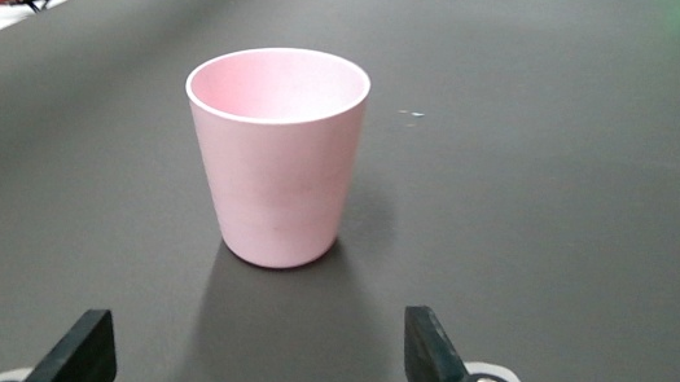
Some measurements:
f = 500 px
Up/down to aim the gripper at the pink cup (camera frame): Up
